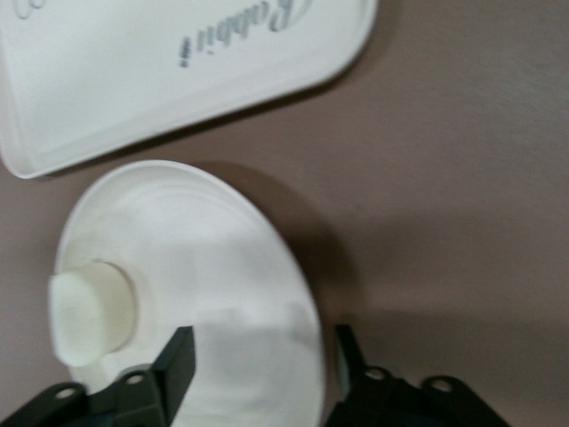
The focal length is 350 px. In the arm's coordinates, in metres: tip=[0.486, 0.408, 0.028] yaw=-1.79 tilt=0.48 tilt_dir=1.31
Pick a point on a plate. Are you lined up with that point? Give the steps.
Plate: pixel (208, 266)
Where the gripper would land: (282, 324)
Error right in the image ≈ -0.049 m
Error up in the image ≈ 0.026 m
Image right, in the arm's axes = (cos(yaw), sin(yaw)) = (cos(-1.79), sin(-1.79)) = (-0.217, -0.976)
Image up, in the arm's axes = (-sin(yaw), cos(yaw)) = (0.976, -0.217)
Move = error right · image right + error up · image up = -0.049 · (-0.217, -0.976) + 0.026 · (0.976, -0.217) = (0.036, 0.042) m
New position = tip + move = (0.486, 0.408) + (0.036, 0.042) = (0.522, 0.450) m
Length of the move = √(0.036² + 0.042²) = 0.055 m
Lined up (within 0.02 m)? 0.055 ≥ 0.02, so no
